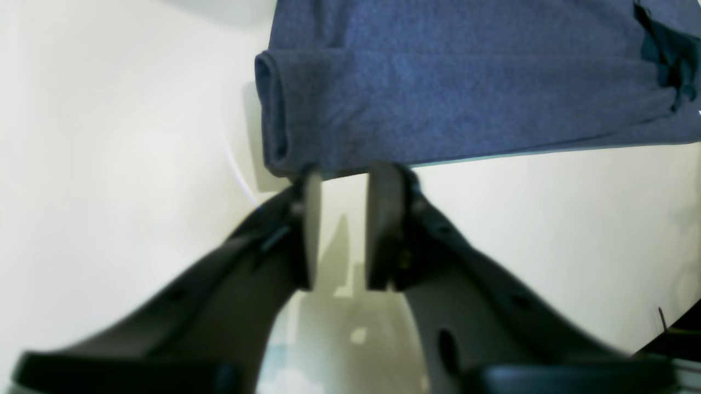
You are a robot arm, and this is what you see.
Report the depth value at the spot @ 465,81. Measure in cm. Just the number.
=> 23.3
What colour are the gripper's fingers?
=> The gripper's fingers are black.
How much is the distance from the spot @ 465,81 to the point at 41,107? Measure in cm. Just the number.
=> 27.5
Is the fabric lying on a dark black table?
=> No, the surface under the fabric is pale, close to white.
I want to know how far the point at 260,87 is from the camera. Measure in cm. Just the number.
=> 19.1
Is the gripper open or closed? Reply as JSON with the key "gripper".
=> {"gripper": "open"}
